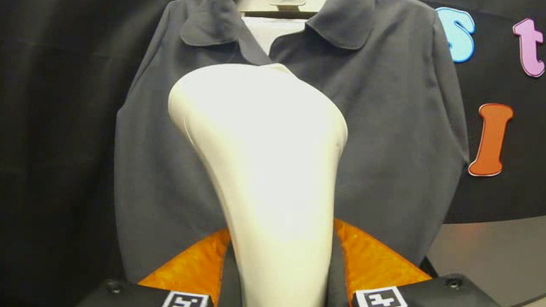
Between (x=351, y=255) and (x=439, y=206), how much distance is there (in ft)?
0.696

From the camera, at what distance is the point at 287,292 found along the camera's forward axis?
9.5 centimetres

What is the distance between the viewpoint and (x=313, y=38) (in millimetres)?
288

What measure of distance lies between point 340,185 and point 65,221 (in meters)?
0.830

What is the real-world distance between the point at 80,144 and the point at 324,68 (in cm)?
78.0

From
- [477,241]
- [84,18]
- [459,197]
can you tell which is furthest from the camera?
[459,197]

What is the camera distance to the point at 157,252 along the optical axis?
0.327 meters

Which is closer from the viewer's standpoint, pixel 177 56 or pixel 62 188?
pixel 177 56

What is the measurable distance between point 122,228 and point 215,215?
142 millimetres

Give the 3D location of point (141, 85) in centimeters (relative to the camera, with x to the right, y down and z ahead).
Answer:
(-17.6, -9.6, 33.3)

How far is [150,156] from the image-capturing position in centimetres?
33.5

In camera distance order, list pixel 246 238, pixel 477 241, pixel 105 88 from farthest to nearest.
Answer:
pixel 105 88 → pixel 477 241 → pixel 246 238

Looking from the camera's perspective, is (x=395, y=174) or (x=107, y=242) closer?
(x=395, y=174)

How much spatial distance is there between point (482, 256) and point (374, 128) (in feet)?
1.000

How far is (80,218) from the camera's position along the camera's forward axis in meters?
0.728

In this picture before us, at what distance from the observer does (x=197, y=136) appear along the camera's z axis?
0.123 meters

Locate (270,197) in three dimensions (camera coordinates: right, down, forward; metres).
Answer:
(-0.001, 0.020, 0.110)

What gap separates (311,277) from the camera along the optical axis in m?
0.098

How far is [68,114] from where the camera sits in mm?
651

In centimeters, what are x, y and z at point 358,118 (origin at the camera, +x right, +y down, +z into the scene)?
(9.2, -4.2, 29.2)

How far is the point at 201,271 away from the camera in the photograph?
9.9 cm

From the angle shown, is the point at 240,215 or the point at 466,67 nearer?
the point at 240,215

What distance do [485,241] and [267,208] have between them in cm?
47.9
